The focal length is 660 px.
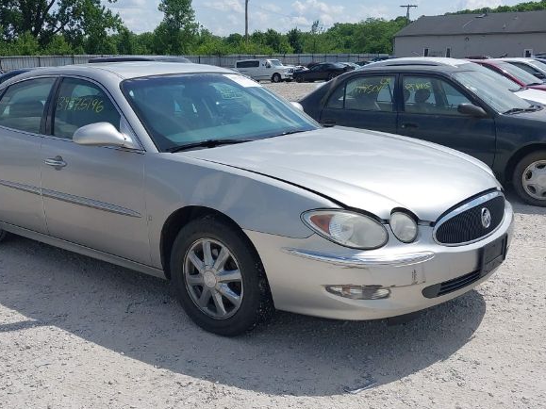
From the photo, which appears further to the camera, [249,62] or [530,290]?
[249,62]

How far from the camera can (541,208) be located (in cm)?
730

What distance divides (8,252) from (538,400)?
4.36 m

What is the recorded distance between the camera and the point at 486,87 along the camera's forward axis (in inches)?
316

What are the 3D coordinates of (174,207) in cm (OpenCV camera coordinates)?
(-60, 2, 404)

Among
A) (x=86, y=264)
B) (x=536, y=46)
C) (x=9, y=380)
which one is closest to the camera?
(x=9, y=380)

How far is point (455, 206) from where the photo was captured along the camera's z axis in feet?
12.6

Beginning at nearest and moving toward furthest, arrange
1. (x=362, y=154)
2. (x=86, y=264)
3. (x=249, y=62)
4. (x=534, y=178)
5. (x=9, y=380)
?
(x=9, y=380), (x=362, y=154), (x=86, y=264), (x=534, y=178), (x=249, y=62)

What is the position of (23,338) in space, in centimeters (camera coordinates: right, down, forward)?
(-153, 82, 396)

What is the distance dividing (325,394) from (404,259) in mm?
801

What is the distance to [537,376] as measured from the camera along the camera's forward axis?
3544mm

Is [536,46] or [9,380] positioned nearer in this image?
[9,380]

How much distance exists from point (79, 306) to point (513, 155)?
5108 mm

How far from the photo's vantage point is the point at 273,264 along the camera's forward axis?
143 inches

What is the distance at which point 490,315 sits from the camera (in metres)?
4.34

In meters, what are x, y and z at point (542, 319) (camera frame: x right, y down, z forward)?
(1.70, 0.73, 4.27)

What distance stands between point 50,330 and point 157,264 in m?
0.78

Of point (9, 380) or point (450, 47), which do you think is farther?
point (450, 47)

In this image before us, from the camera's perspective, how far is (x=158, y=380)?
3495 millimetres

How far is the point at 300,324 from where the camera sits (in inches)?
165

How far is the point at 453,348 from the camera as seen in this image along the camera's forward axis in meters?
3.87

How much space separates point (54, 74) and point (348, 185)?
107 inches

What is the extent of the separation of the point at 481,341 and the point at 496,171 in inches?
157
